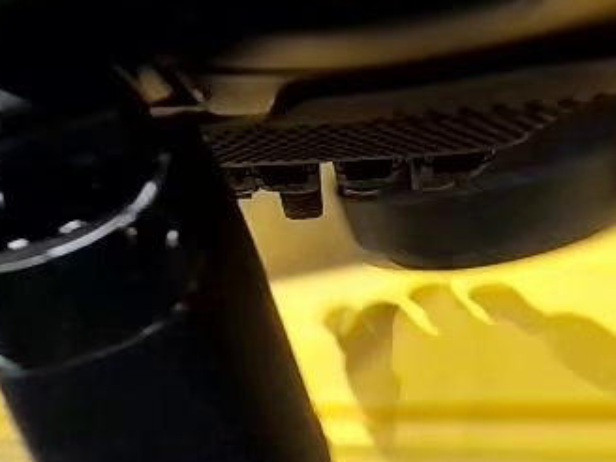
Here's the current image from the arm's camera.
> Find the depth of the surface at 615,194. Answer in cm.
21.3 centimetres.
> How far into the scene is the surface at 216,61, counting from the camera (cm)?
6.0 centimetres.
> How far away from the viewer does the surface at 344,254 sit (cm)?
26.9 centimetres.
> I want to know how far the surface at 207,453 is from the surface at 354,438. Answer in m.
0.115 metres.
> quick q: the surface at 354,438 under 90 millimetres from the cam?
No.
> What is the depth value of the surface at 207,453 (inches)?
2.7 inches.
